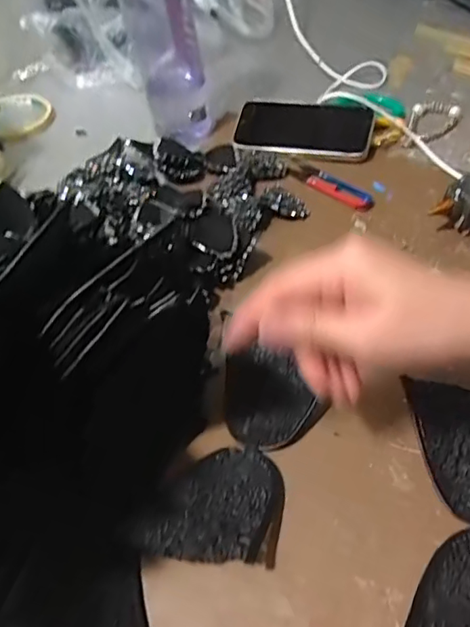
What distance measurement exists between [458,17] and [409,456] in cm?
76.2

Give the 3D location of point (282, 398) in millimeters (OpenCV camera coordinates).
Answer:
(40, 71, 402)

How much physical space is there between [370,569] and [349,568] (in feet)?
0.045

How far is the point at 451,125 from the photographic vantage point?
62.8 cm

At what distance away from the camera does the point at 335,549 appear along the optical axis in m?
0.317

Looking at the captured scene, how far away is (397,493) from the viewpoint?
337 mm

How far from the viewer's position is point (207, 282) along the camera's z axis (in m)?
0.486

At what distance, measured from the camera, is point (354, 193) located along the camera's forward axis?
22.23 inches

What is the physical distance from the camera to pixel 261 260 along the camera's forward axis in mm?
524

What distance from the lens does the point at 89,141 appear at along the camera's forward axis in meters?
0.715

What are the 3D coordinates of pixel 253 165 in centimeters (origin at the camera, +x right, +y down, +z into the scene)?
(2.9, -15.1, 60.5)

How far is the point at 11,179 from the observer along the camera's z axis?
677 millimetres

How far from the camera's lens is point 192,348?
0.422m

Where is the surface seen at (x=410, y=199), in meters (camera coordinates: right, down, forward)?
(0.190, -0.113, 0.552)
